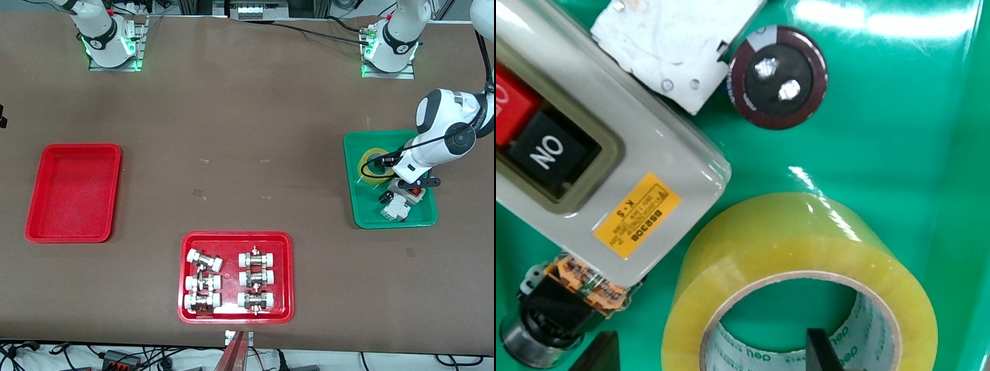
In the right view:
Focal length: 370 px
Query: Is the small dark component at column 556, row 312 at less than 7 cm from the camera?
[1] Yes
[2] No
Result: [2]
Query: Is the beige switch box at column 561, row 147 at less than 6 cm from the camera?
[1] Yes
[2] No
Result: [2]
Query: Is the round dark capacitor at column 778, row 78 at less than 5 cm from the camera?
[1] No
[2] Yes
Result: [1]
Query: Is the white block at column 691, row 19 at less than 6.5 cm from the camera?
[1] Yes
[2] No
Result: [2]
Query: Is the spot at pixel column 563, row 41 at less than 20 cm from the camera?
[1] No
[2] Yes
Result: [2]
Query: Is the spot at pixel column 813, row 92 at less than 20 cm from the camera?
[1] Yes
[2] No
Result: [1]
